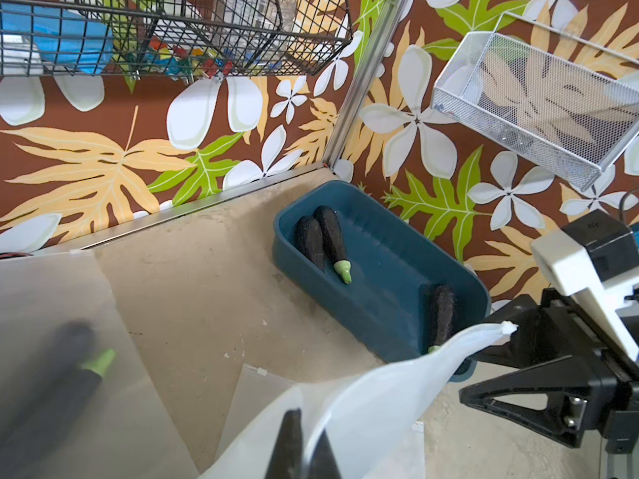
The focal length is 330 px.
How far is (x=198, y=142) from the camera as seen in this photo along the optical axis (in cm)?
53.8

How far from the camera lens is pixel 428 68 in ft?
2.25

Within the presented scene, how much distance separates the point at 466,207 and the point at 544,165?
0.21 meters

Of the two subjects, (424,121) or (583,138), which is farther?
(424,121)

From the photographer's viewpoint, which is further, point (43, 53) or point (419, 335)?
point (419, 335)

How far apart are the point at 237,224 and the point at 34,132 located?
296mm

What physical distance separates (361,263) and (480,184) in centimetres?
29.3

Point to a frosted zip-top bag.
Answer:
[387, 393]

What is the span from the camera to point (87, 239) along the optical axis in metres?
0.47

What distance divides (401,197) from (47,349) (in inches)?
28.07

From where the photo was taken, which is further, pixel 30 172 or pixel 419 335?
pixel 419 335

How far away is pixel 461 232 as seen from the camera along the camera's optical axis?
2.463 feet

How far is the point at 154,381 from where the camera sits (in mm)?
364

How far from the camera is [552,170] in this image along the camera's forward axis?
0.51 metres

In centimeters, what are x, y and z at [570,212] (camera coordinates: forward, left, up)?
(61.0, -44.5, 4.4)

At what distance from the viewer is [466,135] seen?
0.68 metres

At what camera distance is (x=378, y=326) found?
0.46 meters

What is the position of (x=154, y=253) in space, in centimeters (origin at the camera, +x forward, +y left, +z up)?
(47.7, 24.3, -2.0)
